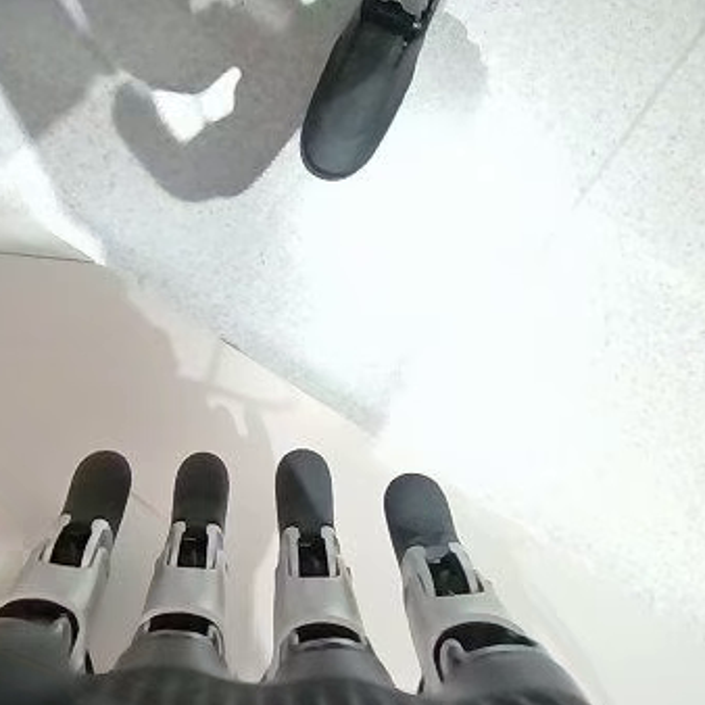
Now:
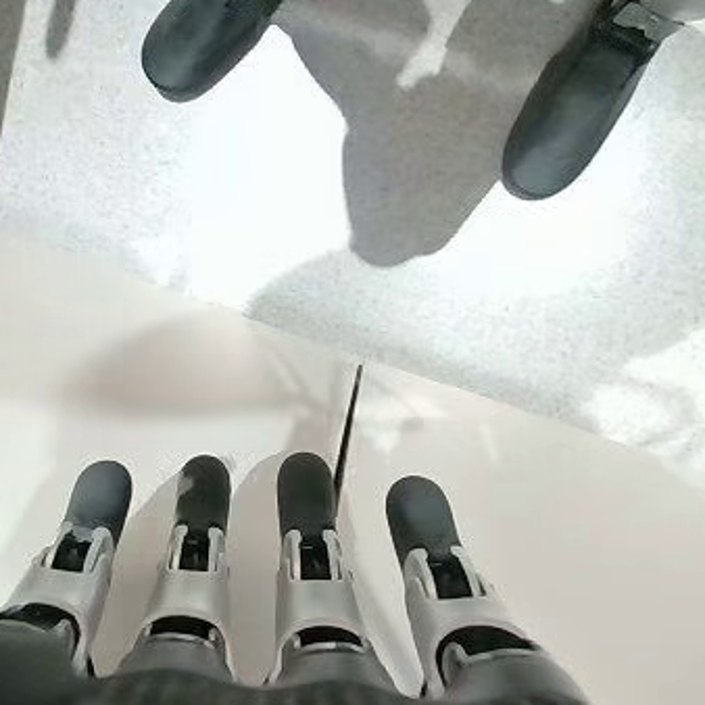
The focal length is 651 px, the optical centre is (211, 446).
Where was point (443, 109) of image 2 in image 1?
[236, 44]
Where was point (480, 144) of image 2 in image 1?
[264, 91]
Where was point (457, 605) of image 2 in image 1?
on the gripper
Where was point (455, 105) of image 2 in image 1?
[248, 43]
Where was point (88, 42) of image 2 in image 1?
out of view
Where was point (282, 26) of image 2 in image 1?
out of view
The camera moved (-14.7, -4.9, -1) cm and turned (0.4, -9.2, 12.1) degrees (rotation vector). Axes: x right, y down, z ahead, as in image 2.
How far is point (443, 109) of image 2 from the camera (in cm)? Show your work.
In image 1: (236, 44)
Lens distortion: too large to triangulate
Depth by eye ≈ 53.2 cm
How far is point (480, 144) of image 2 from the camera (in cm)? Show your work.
In image 1: (264, 91)
Lens distortion: too large to triangulate
Depth by eye ≈ 53.1 cm
